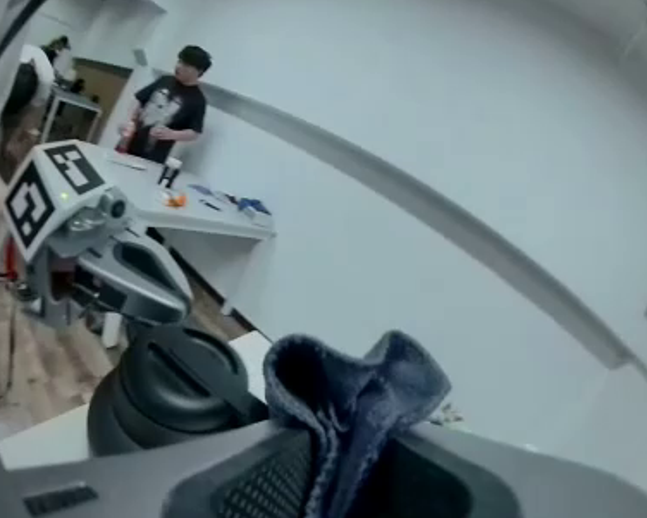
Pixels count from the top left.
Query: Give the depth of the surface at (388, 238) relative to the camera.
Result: roughly 1524 millimeters
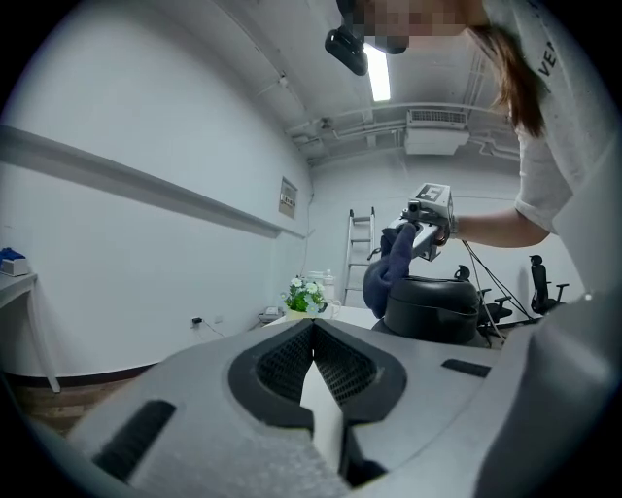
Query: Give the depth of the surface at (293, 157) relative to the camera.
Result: roughly 2266 millimeters
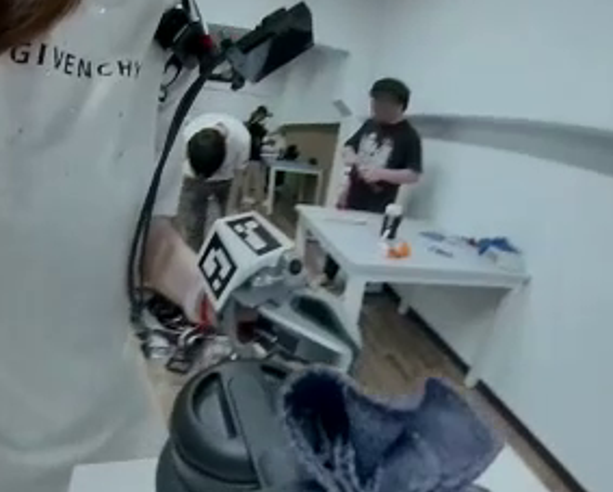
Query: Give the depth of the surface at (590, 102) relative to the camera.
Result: roughly 1060 millimeters
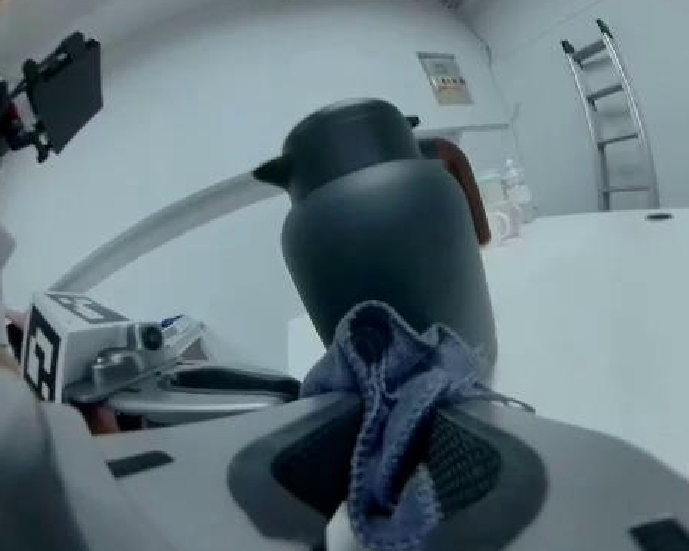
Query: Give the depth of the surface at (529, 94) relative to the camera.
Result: roughly 1326 millimeters
